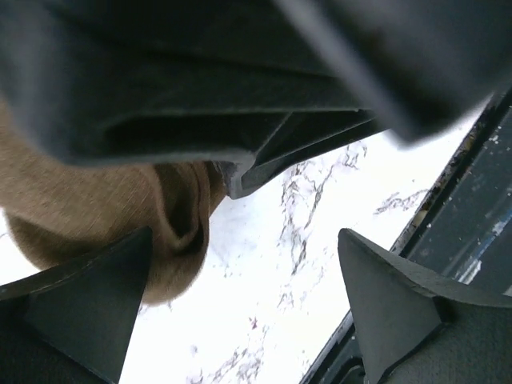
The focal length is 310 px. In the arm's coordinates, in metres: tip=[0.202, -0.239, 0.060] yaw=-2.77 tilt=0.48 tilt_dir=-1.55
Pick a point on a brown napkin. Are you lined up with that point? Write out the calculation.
Brown napkin: pixel (66, 211)
Spot straight below the gripper: (233, 193)
Gap right in the image ≈ -0.088 m
Gap up in the image ≈ 0.006 m, after correcting for the viewing angle (in raw pixels, the point is below the landing spot)
Image right, in the arm's axes = (cos(yaw), sin(yaw)) = (cos(-2.77), sin(-2.77)) = (-0.932, -0.363)
Image up, in the arm's axes = (-sin(yaw), cos(yaw)) = (0.363, -0.932)
Move = gap right * image right + gap up * image up = -0.088 * (-0.932, -0.363) + 0.006 * (0.363, -0.932) = (0.084, 0.026) m
Target = tip + move = (0.202, -0.239) + (0.084, 0.026) = (0.286, -0.213) m
Distance to move = sqrt(0.084^2 + 0.026^2) = 0.088 m
Lined up (within 0.02 m)? 0.088 >= 0.02, so no
